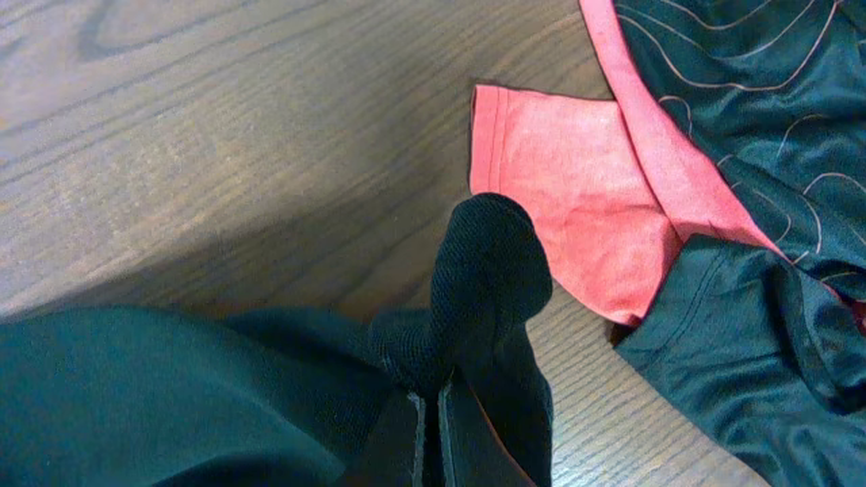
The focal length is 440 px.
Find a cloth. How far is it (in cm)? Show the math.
Location: (755, 367)
Opposite edges: (716, 441), (830, 292)
Apparent size = sqrt((830 - 716)^2 + (441 - 292)^2) = 188 px
Physical size: about 9.0 cm
Depth = focal length * physical size / apparent size = 440 * 9.0 / 188 = 21.1 cm
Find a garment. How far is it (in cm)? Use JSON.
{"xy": [278, 397], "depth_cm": 21.1}
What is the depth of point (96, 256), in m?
0.26
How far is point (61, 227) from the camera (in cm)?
26.5
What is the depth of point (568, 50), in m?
0.26
